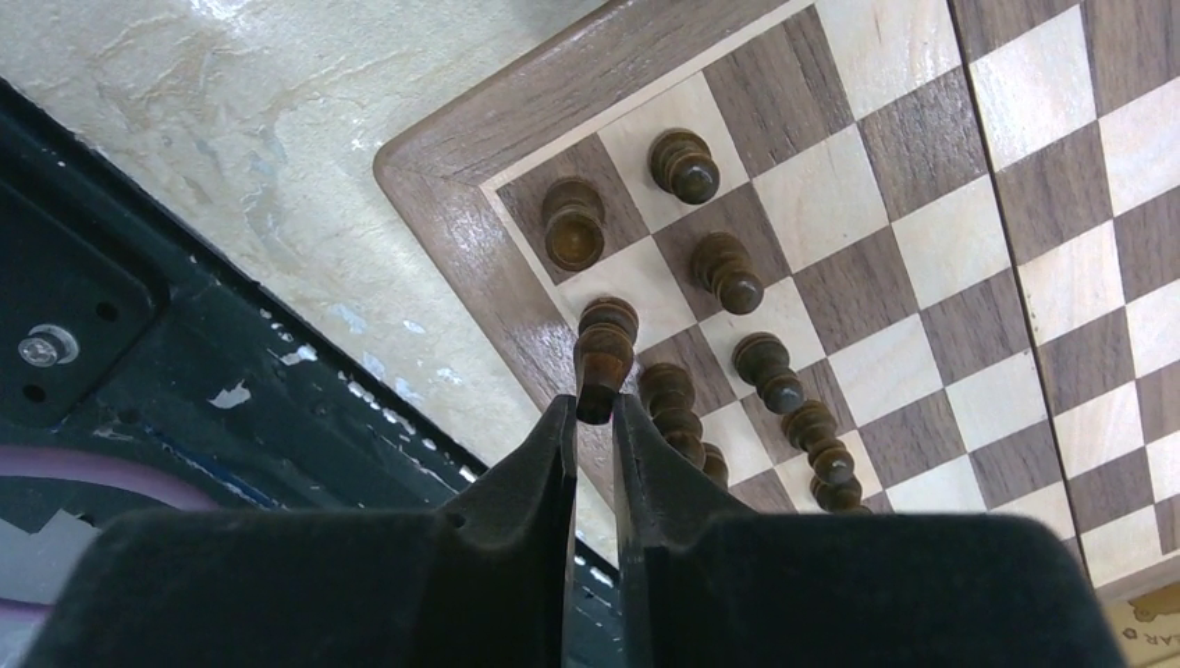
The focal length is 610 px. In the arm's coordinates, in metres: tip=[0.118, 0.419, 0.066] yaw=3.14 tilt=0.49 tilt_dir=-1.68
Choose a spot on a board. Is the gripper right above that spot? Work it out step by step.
Board: pixel (944, 138)
Where the gripper would land: (594, 405)
Error right in the picture ≈ 0.093 m
Error up in the picture ≈ 0.059 m
Picture right, in the arm's axes = (cos(yaw), sin(yaw)) = (cos(3.14), sin(3.14)) = (-1.000, 0.002)
Picture up, in the arm's axes = (-sin(yaw), cos(yaw)) = (-0.002, -1.000)
Move = error right * picture right + error up * picture up = 0.093 * (-1.000, 0.002) + 0.059 * (-0.002, -1.000) = (-0.093, -0.059) m
Target = tip + move = (0.118, 0.419) + (-0.093, -0.059) = (0.025, 0.360) m
Length of the move = sqrt((-0.093)^2 + (-0.059)^2) = 0.110 m
Lined up (within 0.02 m)? 0.110 >= 0.02, so no
